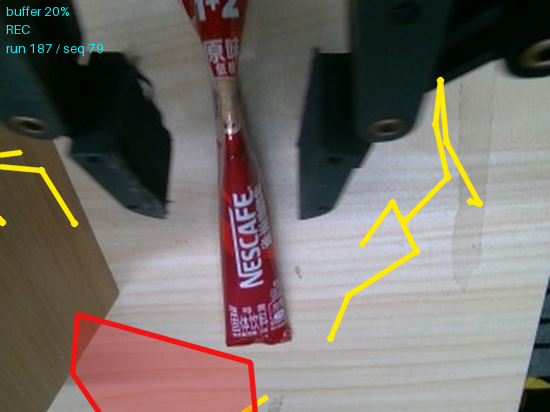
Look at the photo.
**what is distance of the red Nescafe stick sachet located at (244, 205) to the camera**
9.8 cm

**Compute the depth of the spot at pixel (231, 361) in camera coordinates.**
16.5 cm

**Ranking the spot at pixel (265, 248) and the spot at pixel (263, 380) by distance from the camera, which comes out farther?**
the spot at pixel (263, 380)

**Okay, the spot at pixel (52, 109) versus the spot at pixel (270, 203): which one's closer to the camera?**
the spot at pixel (52, 109)

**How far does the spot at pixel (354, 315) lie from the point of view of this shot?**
15.0 cm

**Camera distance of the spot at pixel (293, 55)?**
10.6 cm

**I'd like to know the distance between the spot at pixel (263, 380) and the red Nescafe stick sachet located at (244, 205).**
10.8 cm

